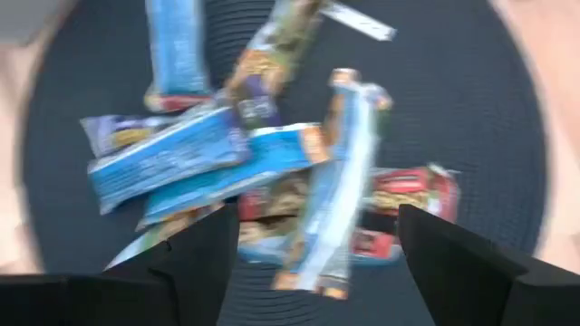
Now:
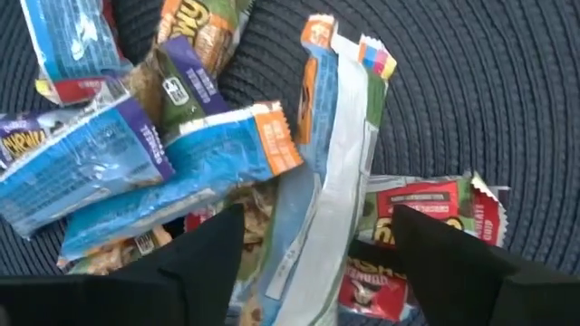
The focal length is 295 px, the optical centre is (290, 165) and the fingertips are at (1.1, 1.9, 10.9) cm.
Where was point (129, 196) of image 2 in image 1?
[210, 174]
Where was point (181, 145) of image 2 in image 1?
[253, 142]
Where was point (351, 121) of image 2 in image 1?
[361, 133]
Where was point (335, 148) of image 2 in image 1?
[350, 149]
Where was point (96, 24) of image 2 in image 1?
[197, 62]
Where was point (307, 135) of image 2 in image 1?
[333, 139]
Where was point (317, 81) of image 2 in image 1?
[341, 107]
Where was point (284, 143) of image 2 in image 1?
[318, 147]
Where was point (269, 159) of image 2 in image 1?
[308, 156]
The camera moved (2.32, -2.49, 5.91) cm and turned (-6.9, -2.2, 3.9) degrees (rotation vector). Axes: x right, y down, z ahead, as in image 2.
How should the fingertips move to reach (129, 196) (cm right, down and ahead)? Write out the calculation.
Match in image 1: (210, 174)
Lens distortion: small
Without the rotation = (210, 174) rotated by (6.9, 2.2, -3.9) degrees = (221, 144)
Shift in x = 221 − 129 = 92 px
Pixels from centre = 221 − 290 = -69 px
Depth = (focal length × move right − pixels from centre × move ahead) / shift = (295 × 2.32 − (-69) × 5.91) / 92 = (684.4 − (-407.79)) / 92 = 1092.19 / 92 = 11.9 cm
Right of the camera = (x − centre x) × depth / focal length = (129 − 290) × 11.9 / 295 = -6.5 cm
Down from the camera = (y − centre y) × depth / focal length = (196 − 165) × 11.9 / 295 = 1.3 cm
From the fingertips = (right, down, depth) − fingertips = (-6.5, 1.3, 11.9) − (1.1, 1.9, 10.9) = (-7.6, -0.6, 1.0) cm
Between the fingers? no
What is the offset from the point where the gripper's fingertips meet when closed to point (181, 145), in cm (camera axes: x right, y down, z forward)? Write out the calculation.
Match in image 1: (253, 142)
Lens distortion: small
Without the rotation = (253, 142) rotated by (6.9, 2.2, -3.9) degrees = (261, 108)
Shift in x = 261 − 181 = 80 px
Pixels from centre = 261 − 290 = -29 px
Depth = (focal length × move right − pixels from centre × move ahead) / shift = (295 × 2.32 − (-29) × 5.91) / 80 = (684.4 − (-171.39)) / 80 = 855.79 / 80 = 10.7 cm
Right of the camera = (x − centre x) × depth / focal length = (181 − 290) × 10.7 / 295 = -4.0 cm
Down from the camera = (y − centre y) × depth / focal length = (145 − 165) × 10.7 / 295 = -0.7 cm
From the fingertips = (right, down, depth) − fingertips = (-4.0, -0.7, 10.7) − (1.1, 1.9, 10.9) = (-5.1, -2.6, -0.2) cm
Between the fingers? no
